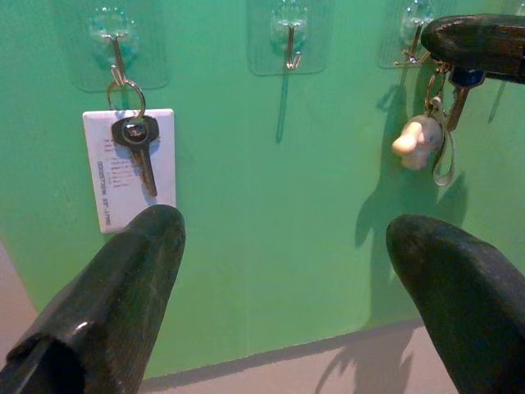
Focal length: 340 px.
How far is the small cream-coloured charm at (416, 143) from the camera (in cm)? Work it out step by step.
True size ≈ 3.9 cm
Opposite edges: (402, 163), (435, 119)
Size in the image = sqrt((435 - 402)^2 + (163 - 119)^2) = 55 px
Depth = focal length * true size / size in the image = 340 * 3.9 / 55 = 24.1 cm
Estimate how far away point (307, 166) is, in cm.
25.9
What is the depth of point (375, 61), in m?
0.230
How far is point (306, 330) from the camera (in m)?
0.376
